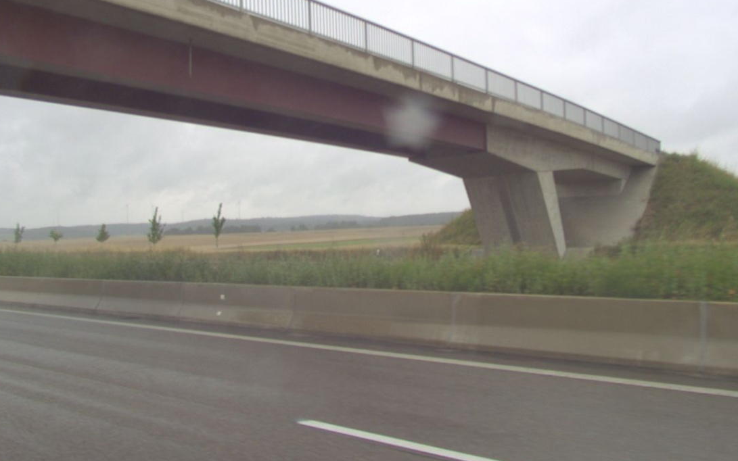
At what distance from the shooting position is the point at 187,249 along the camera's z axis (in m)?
55.6

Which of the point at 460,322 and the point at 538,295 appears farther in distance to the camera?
the point at 460,322

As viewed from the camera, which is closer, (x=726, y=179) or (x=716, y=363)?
(x=716, y=363)

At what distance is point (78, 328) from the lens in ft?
44.2

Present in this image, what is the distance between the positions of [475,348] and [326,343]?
9.61 feet

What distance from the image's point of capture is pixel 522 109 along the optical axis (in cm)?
2820

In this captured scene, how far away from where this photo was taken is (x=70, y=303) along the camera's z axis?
17.8 m

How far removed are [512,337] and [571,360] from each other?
0.96 m

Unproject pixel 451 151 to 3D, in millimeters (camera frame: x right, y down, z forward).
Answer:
(3527, -3324, 29486)

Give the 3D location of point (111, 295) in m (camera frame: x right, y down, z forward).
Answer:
(-6.54, 1.59, 16.75)

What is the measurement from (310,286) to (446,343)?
3843mm

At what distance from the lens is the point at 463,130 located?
1072 inches

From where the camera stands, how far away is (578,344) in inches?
365

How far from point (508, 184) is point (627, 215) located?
32.5ft

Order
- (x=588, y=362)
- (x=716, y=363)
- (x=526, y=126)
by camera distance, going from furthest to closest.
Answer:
(x=526, y=126) > (x=588, y=362) > (x=716, y=363)

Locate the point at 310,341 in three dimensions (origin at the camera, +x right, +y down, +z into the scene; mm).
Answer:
(-1075, 1960, 12118)

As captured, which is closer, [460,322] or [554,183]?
[460,322]

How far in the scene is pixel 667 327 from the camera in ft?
28.7

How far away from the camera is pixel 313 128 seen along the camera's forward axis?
24625 mm

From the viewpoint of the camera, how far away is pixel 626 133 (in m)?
38.8

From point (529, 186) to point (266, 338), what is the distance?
77.0 ft

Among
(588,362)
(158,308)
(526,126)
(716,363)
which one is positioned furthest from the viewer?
(526,126)

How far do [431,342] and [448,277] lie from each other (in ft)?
3.39
